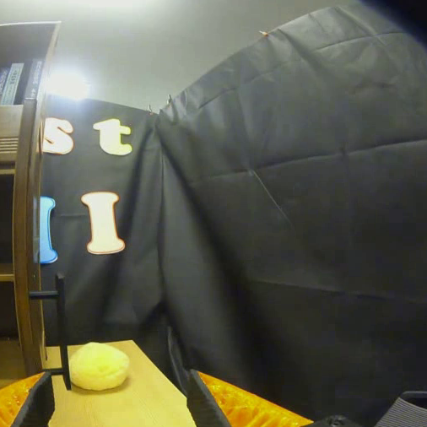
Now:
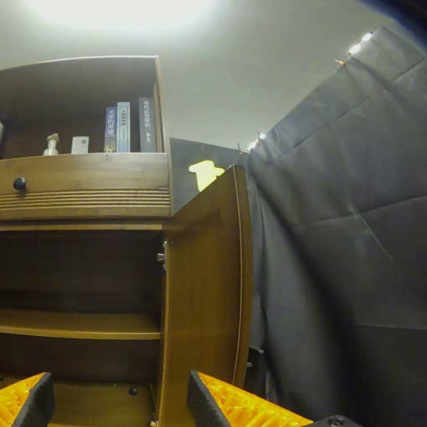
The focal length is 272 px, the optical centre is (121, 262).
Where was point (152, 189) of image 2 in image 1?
[12, 137]
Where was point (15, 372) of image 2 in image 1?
out of view
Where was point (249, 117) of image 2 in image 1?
[165, 81]
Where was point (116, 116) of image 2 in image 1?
[7, 76]
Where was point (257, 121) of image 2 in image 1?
[173, 85]
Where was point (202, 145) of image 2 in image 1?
[112, 105]
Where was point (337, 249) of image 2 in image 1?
[230, 203]
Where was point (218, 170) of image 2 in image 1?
[124, 129]
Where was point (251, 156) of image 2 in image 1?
[160, 117]
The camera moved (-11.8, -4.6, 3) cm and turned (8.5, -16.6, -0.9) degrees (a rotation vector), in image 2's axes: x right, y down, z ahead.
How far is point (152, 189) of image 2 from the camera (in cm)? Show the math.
Match in image 1: (12, 137)
Lens distortion: too large to triangulate
Depth by eye ≈ 48.0 cm
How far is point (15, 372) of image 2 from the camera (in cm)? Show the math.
Match in image 1: out of view, so can't triangulate
Depth by eye ≈ 84.3 cm
